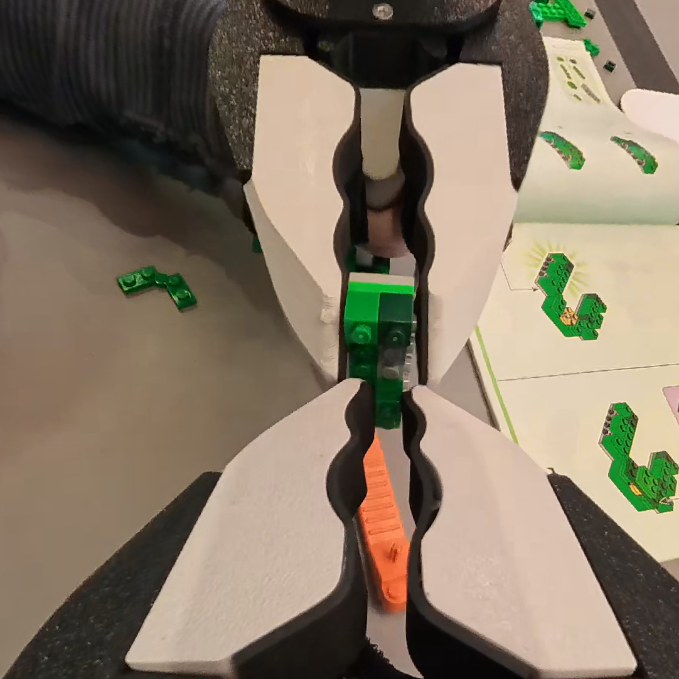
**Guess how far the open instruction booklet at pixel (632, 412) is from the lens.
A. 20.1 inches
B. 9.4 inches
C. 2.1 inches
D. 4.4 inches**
B

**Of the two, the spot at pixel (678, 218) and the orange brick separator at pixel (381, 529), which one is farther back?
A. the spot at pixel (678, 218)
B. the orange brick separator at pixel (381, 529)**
A

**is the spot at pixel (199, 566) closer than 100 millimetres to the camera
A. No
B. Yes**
B

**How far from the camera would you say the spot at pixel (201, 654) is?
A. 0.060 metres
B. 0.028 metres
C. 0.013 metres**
A

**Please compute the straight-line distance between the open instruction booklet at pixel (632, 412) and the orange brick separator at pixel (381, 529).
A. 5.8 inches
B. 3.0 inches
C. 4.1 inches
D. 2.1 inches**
A

